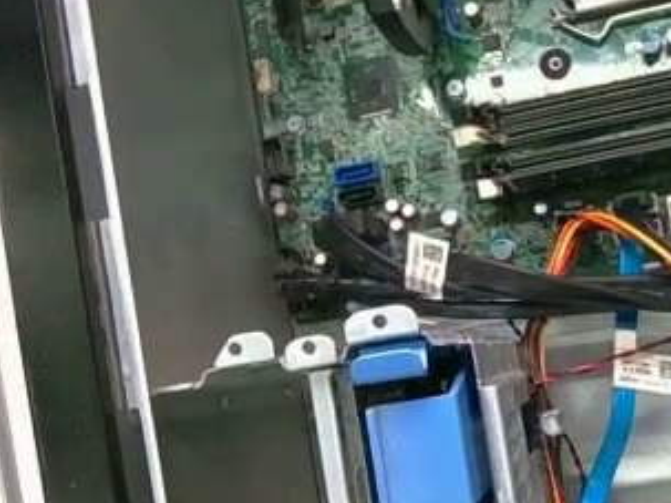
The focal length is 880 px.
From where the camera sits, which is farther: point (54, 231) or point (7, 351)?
point (7, 351)

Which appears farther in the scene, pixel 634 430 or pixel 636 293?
pixel 634 430

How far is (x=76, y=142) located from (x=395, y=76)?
166 mm

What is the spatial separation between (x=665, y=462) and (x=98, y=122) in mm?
239

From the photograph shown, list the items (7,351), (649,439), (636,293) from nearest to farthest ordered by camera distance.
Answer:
(636,293), (649,439), (7,351)

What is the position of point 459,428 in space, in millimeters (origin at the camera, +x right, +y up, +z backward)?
(28, -40, -195)

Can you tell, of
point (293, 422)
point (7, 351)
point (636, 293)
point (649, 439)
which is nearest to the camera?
point (636, 293)

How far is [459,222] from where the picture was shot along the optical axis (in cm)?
33.7

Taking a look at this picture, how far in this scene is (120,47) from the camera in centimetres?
26.8

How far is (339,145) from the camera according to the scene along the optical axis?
36.1cm

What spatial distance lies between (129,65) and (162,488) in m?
0.127

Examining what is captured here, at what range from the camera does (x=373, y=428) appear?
0.653ft

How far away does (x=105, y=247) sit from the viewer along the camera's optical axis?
0.215m

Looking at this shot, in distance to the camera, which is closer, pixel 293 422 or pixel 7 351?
pixel 293 422

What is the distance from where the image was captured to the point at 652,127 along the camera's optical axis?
0.314 m

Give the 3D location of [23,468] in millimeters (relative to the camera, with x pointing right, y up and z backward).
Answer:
(-144, -102, -420)

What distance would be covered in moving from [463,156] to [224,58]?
0.097 meters

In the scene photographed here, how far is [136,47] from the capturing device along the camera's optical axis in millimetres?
278

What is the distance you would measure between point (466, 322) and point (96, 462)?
0.436 ft

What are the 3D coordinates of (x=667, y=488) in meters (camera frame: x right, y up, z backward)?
(0.129, -0.092, -0.323)

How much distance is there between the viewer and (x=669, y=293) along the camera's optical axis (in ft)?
0.876

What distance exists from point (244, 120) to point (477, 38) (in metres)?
0.095

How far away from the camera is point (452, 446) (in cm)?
19.5
